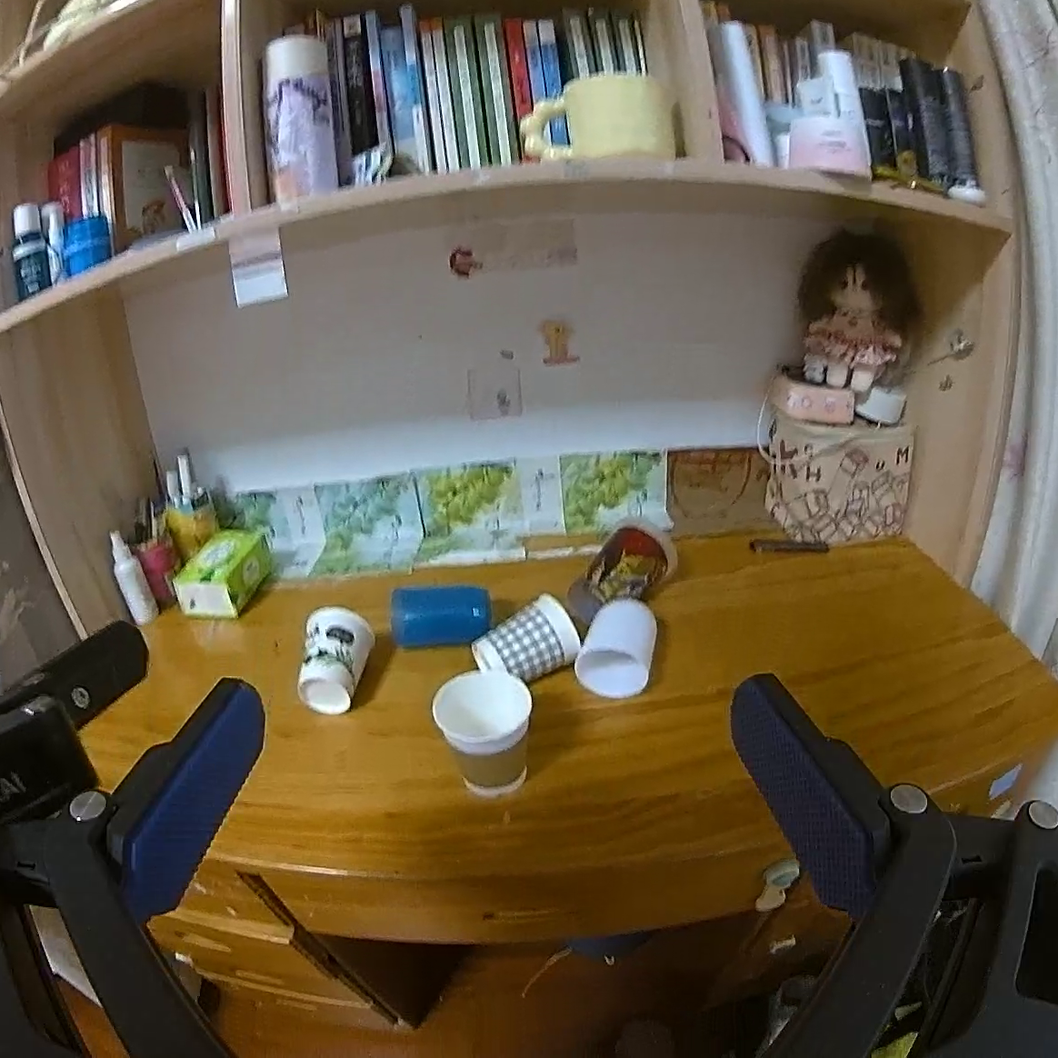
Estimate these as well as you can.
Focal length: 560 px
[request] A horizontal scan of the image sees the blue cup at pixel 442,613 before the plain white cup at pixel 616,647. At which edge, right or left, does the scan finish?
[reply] right
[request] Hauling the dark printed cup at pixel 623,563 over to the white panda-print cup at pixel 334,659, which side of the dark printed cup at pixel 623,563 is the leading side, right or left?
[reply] left
